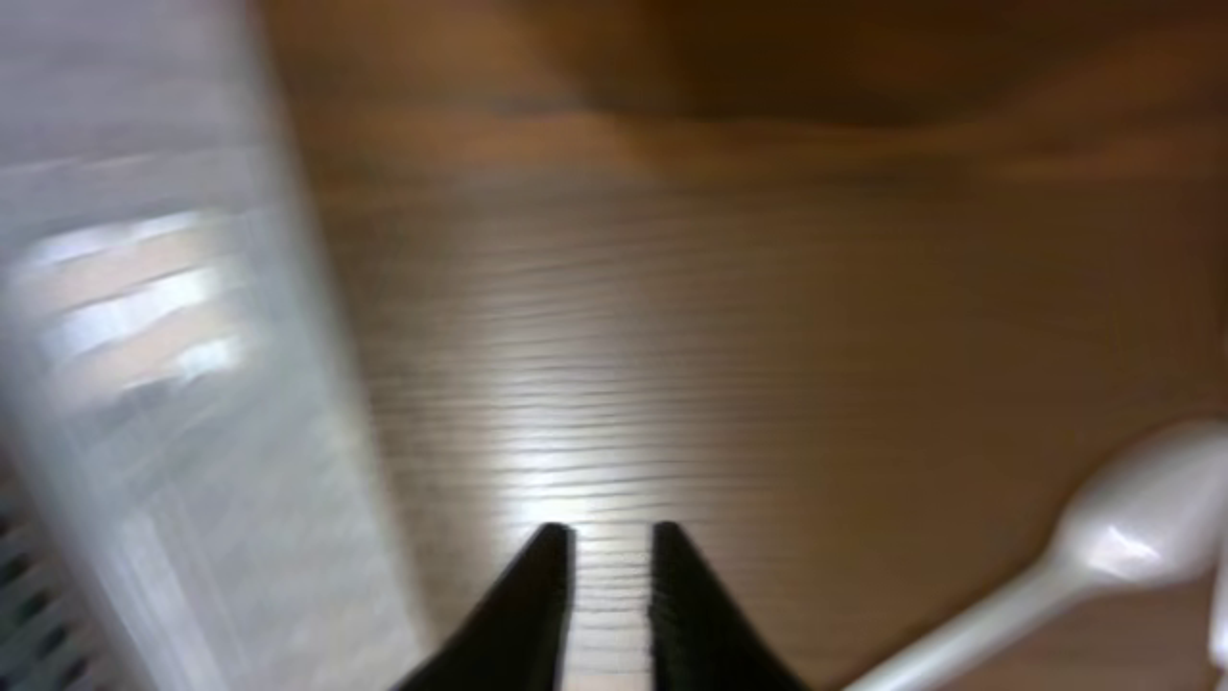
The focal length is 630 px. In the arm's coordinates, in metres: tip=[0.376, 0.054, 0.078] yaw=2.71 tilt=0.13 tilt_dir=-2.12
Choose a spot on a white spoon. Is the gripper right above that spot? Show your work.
White spoon: pixel (1140, 528)
Where the gripper would land: (605, 368)
Gap right in the picture ≈ 0.172 m
Gap up in the picture ≈ -0.054 m
Picture right, in the arm's axes = (cos(yaw), sin(yaw)) = (cos(2.71), sin(2.71)) = (-0.908, 0.418)
Picture up, in the arm's axes = (-sin(yaw), cos(yaw)) = (-0.418, -0.908)
Move = gap right · picture right + gap up · picture up = 0.172 · (-0.908, 0.418) + (-0.054) · (-0.418, -0.908) = (-0.134, 0.121) m
Target = tip + move = (0.376, 0.054) + (-0.134, 0.121) = (0.242, 0.175) m
Length of the move = √((-0.134)² + 0.121²) = 0.181 m
Lined up (within 0.02 m)? 0.181 ≥ 0.02, so no
